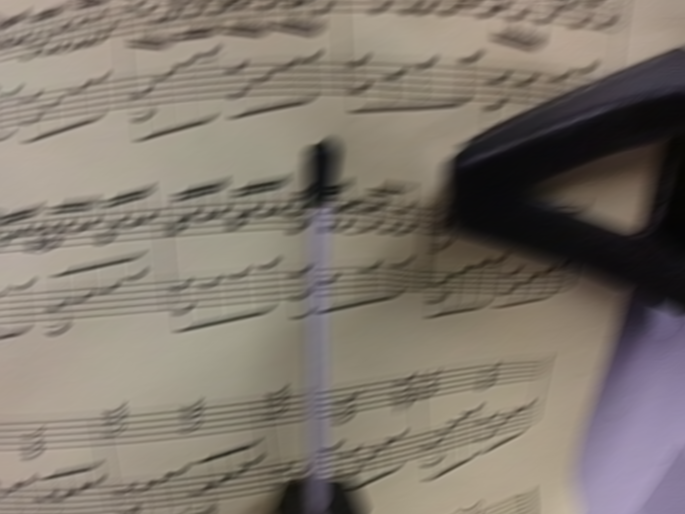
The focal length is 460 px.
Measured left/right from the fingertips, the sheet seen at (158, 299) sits 1.5 inches to the left.
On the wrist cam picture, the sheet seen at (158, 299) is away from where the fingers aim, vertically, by 1.4 inches up.
